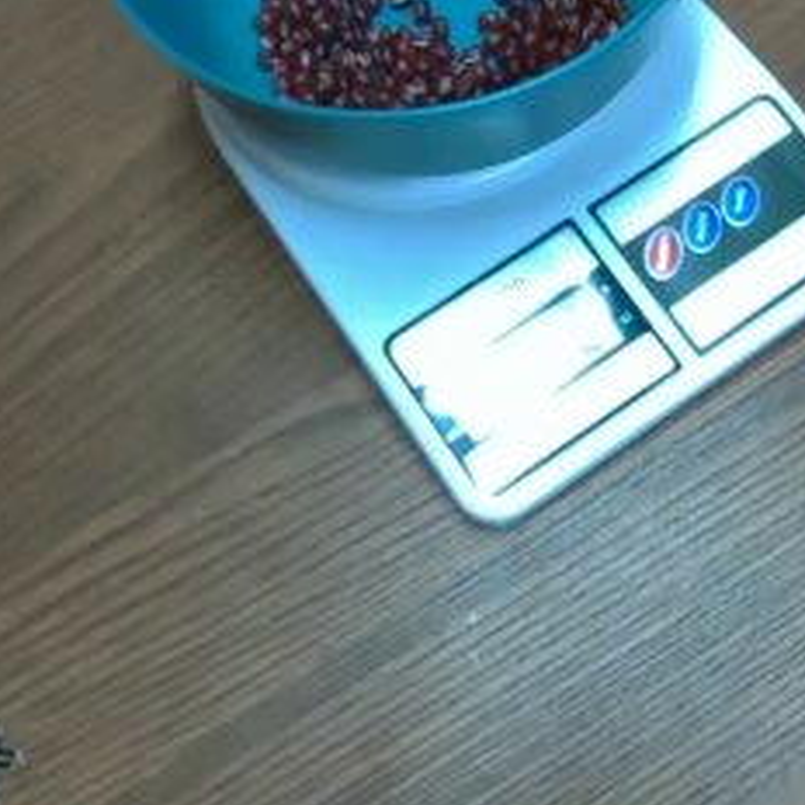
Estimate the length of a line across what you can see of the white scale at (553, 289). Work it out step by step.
Actual size: about 15.0 cm
Edge pixels: (337, 319), (744, 47)
Size in pixels = sqrt((744 - 337)^2 + (319 - 47)^2) = 490 px
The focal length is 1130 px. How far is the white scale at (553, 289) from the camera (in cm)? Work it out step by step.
Distance = focal length * actual size / size in pixels = 1130 * 15.0 / 490 = 34.6 cm
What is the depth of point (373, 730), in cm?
30.7
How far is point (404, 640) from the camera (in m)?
0.32
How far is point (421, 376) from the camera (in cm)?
32.2
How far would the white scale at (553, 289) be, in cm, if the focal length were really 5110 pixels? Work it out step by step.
Distance = focal length * actual size / size in pixels = 5110 * 15.0 / 490 = 156.4 cm
